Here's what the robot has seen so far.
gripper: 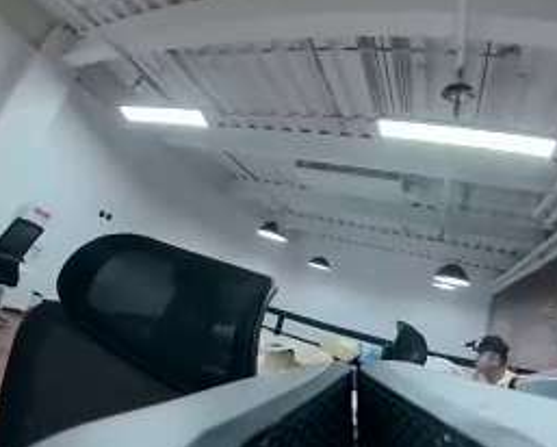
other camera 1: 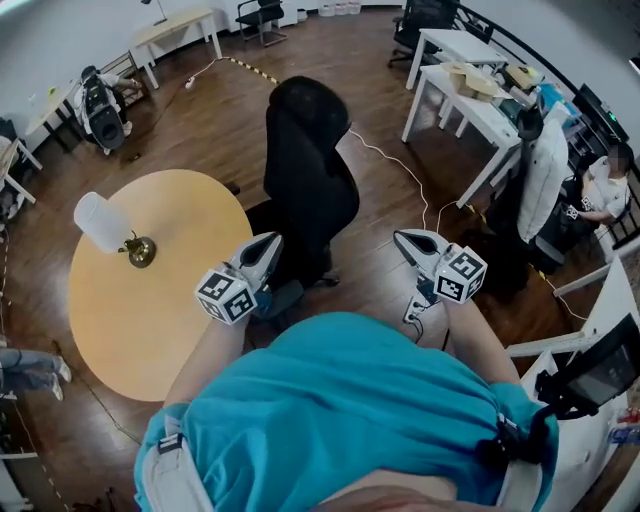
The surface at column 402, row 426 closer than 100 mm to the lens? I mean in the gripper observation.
yes
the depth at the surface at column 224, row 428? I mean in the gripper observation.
60 mm
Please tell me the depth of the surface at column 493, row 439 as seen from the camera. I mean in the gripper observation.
47 mm
